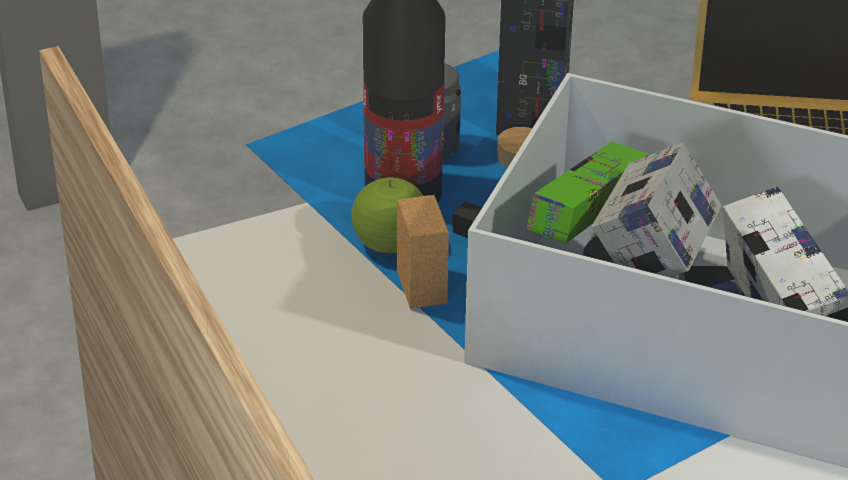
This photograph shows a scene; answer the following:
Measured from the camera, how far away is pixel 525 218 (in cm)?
206.3

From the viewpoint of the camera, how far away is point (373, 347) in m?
2.007

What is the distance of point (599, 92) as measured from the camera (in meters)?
2.097

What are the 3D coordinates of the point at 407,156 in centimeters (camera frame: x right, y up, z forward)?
(-1.8, 9.1, 213.2)

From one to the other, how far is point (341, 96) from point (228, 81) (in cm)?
23.4

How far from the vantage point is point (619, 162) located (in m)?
2.013

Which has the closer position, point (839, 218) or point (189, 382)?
point (189, 382)

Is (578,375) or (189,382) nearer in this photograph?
(189,382)

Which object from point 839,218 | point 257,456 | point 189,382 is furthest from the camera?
point 839,218

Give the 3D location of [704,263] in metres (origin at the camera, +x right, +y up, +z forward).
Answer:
(0.304, -0.025, 2.115)

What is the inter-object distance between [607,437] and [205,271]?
0.485 meters

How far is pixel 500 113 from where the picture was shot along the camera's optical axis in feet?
7.505

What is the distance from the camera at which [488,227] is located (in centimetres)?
193.2

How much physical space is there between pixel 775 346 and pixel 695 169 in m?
0.209

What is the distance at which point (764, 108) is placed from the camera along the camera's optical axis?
2.334m

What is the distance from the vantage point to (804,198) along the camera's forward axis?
2076mm

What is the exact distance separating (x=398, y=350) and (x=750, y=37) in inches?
24.44
